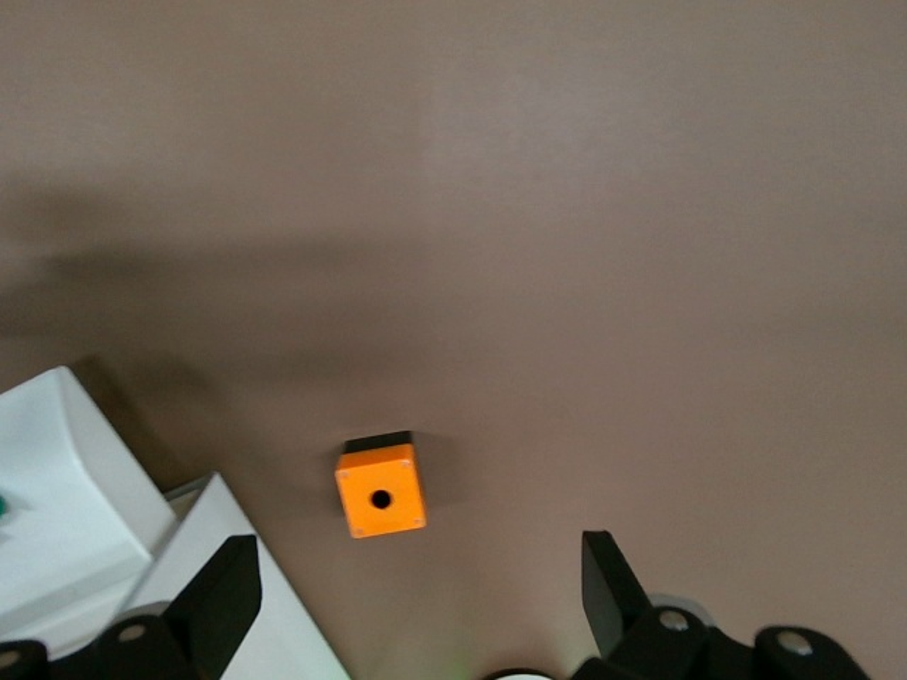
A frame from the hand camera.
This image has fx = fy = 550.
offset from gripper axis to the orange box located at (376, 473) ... Left by 0.063 metres, down by 0.107 metres
